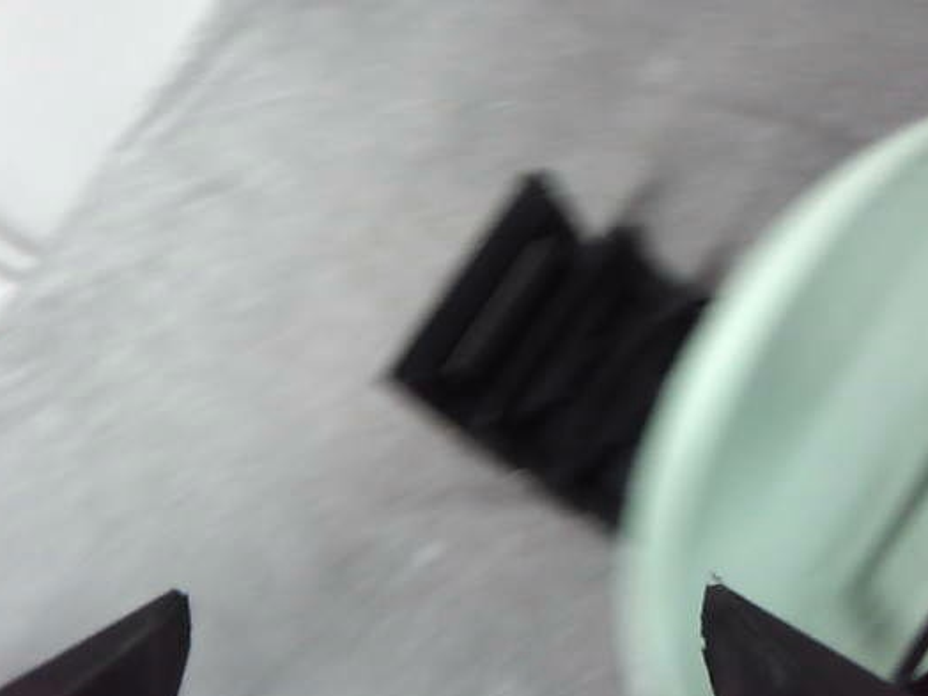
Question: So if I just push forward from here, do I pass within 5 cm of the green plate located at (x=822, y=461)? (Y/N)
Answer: N.

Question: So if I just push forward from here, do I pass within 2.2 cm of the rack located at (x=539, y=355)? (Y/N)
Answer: N.

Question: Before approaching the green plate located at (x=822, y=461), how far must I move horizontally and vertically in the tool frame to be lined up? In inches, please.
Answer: right: 4.2; down: 0.8

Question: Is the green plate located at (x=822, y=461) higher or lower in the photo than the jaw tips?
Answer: Higher.

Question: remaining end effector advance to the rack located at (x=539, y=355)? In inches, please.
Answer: 9.6

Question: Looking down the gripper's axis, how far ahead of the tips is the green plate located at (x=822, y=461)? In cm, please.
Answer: 10.6

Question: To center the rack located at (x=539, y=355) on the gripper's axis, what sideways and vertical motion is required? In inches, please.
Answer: right: 1.6; down: 1.2

